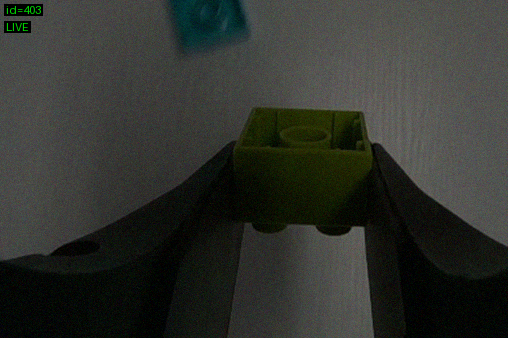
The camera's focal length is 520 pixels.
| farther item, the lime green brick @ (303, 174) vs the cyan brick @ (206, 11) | the cyan brick |
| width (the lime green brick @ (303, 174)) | 3.3 cm |
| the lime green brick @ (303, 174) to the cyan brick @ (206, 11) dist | 14.0 cm |
